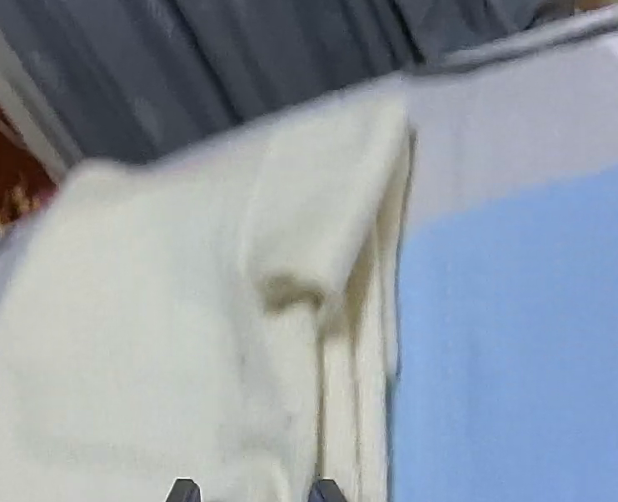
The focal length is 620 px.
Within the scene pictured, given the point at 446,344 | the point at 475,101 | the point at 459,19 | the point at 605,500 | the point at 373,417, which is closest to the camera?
the point at 605,500

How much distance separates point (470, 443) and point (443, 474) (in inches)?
0.46

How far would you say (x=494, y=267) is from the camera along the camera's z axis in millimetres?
203

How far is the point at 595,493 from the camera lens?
5.12 inches

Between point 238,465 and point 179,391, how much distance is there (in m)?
0.037

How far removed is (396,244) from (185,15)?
1.073m

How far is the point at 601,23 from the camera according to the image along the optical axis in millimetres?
320

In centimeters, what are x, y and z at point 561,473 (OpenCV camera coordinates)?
(6.5, 5.3, 13.8)

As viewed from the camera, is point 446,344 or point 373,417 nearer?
point 373,417

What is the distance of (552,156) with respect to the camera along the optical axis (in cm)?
23.9

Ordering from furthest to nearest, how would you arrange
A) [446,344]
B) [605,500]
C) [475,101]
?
[475,101]
[446,344]
[605,500]

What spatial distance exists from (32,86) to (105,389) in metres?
1.341

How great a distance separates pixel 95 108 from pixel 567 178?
1242mm

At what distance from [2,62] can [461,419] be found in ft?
4.763

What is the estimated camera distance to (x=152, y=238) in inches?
9.20

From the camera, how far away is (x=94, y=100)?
4.194 ft

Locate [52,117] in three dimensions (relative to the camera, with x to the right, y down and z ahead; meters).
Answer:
(-0.588, -0.329, 1.337)

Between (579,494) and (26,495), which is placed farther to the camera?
(26,495)

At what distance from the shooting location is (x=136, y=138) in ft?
4.285

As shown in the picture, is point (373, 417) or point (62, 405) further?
point (62, 405)

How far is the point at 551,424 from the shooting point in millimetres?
150

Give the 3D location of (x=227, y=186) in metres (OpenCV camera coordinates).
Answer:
(-0.031, -0.025, 0.239)

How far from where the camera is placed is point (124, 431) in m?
0.175
